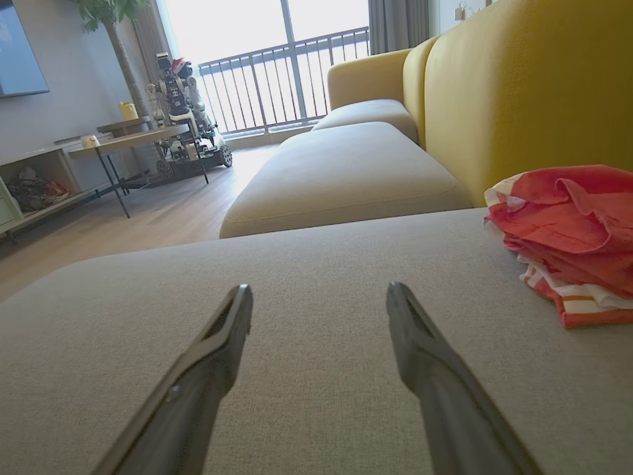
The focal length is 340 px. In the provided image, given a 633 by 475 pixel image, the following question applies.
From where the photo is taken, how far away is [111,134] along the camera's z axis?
9.581 feet

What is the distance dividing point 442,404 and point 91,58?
13.470 feet

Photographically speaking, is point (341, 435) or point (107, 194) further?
point (107, 194)

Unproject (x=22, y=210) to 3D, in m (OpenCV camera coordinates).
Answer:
(-1.932, -0.179, 2.149)

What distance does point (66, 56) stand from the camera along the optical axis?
2883mm

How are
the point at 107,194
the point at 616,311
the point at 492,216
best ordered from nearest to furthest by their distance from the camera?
the point at 616,311 → the point at 492,216 → the point at 107,194

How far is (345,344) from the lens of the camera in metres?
0.265

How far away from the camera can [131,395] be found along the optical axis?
259 millimetres

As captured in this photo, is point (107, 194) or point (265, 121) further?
point (265, 121)

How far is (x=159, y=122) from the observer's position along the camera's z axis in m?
3.094

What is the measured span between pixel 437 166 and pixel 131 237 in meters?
1.702

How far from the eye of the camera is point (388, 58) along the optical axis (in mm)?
2731

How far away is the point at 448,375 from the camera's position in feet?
0.241

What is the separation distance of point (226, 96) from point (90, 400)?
14.706ft

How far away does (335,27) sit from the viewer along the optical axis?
12.364 ft

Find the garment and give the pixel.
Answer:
[619,244]

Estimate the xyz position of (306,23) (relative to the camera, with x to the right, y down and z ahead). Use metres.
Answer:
(-0.110, -2.327, 3.804)

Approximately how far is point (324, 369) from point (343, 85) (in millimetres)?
3038
